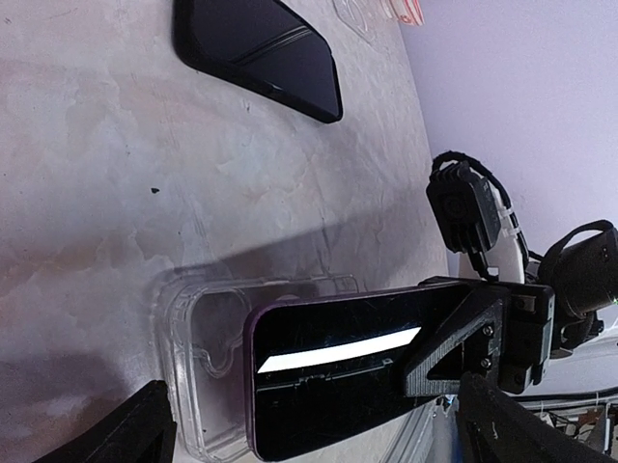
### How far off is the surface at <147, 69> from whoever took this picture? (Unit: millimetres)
117 mm.

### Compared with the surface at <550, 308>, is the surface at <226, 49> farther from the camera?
No.

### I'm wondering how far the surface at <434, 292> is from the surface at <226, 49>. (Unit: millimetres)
162 mm.

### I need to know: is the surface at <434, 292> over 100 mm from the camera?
Yes.

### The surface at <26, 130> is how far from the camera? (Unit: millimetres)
76 mm.

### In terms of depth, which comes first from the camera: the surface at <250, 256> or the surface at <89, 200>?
The surface at <89, 200>.

